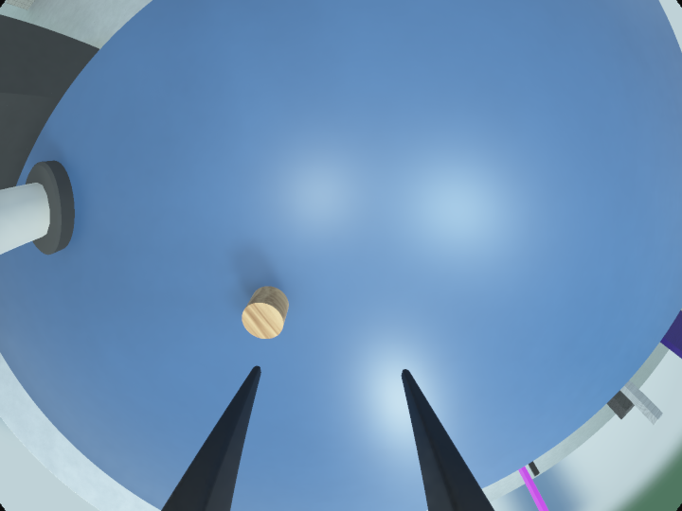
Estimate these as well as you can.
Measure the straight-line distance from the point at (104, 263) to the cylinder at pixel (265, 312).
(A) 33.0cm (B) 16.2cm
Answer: B
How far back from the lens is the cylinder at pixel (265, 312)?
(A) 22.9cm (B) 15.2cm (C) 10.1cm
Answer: B
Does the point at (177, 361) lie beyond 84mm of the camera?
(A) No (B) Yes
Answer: B
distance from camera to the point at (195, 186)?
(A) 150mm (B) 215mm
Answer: A
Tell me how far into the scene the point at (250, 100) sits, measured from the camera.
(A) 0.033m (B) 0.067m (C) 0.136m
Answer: C
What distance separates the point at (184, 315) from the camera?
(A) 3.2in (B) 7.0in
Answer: B
